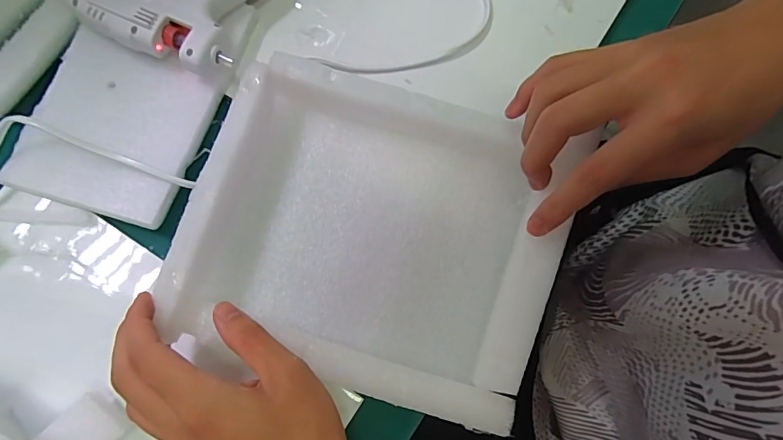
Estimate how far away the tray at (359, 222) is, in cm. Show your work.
Edges: (190, 195), (547, 301)
Actual size ≈ 22.8 cm
Apparent size = √((547 − 190)² + (301 − 195)²) = 372 px
Focal length ≈ 450 px
Depth = focal length × actual size / apparent size = 450 × 22.8 / 372 = 27.6 cm
